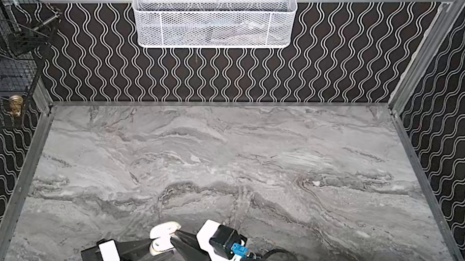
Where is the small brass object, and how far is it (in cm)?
(16, 101), 83.4 cm
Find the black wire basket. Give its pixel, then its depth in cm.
(2, 50), 101.8 cm
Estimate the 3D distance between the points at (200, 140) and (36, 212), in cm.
50.3
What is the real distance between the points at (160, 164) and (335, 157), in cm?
52.1
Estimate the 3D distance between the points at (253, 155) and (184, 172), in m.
0.213
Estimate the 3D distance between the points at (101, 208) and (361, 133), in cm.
81.7
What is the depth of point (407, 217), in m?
0.971
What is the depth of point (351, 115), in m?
1.197
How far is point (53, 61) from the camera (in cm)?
114.5
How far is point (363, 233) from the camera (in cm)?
94.5
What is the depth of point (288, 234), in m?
0.940
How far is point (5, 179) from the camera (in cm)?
103.0
